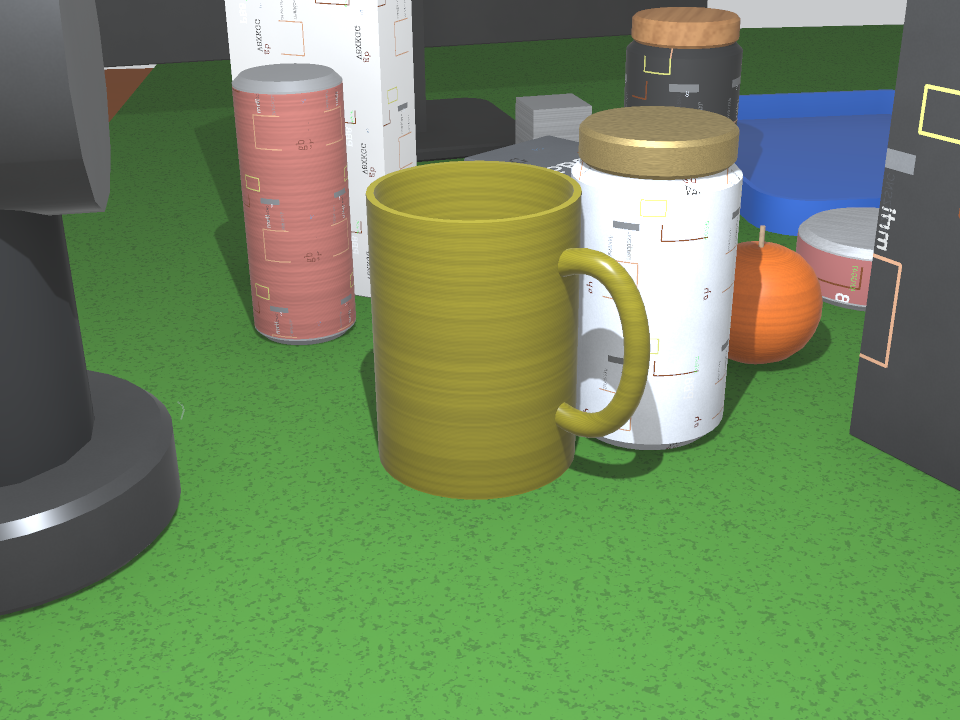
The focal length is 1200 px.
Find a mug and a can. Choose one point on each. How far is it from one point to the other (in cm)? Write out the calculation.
Mug: pixel (487, 327), depth ~ 44.5 cm
Can: pixel (296, 200), depth ~ 57.9 cm
Offset in the image plane ~ 11.2 cm
Depth offset = 57.9 - 44.5 = 13.4 cm
Distance = sqrt(offset in the image plane**2 + depth offset**2) = sqrt(11.2**2 + 13.4**2) = 17.5 cm
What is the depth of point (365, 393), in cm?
56.3
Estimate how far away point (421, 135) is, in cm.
96.8
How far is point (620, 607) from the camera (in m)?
0.411
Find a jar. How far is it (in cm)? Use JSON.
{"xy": [673, 256], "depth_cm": 46.9}
